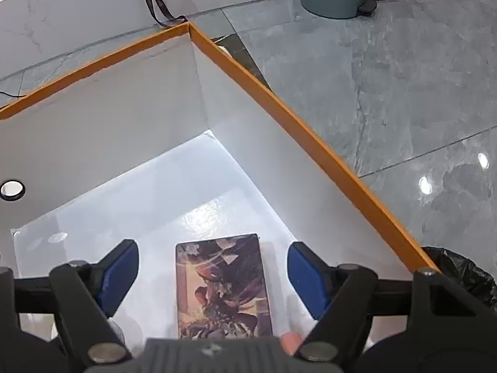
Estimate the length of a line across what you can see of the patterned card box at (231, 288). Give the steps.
Actual size: about 5.3 cm
Edges: (177, 295), (265, 284)
Size in pixels = sqrt((265 - 177)^2 + (295 - 284)^2) = 89 px
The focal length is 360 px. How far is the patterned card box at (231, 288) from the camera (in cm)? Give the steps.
Distance = focal length * actual size / size in pixels = 360 * 5.3 / 89 = 21.4 cm
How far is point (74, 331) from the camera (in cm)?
6.2
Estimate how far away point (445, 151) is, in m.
0.734
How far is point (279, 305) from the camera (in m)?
0.220
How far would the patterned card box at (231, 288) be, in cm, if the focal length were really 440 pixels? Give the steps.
Distance = focal length * actual size / size in pixels = 440 * 5.3 / 89 = 26.2 cm
